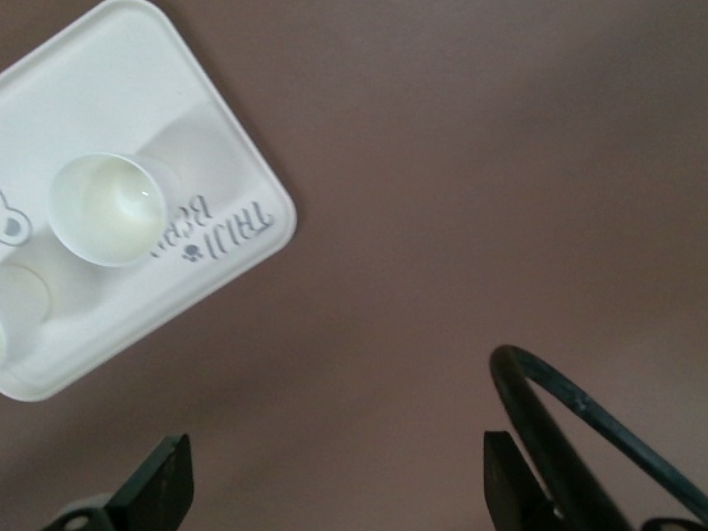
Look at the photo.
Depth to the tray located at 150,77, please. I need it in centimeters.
It's about 38.0 cm away.

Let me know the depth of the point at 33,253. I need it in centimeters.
41.6 cm from the camera.

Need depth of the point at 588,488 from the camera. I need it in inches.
The camera is 3.3 in from the point at 588,488.

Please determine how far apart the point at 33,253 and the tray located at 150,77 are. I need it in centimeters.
About 17.8 cm, straight-line.

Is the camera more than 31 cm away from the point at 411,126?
Yes

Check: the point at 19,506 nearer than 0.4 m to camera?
No

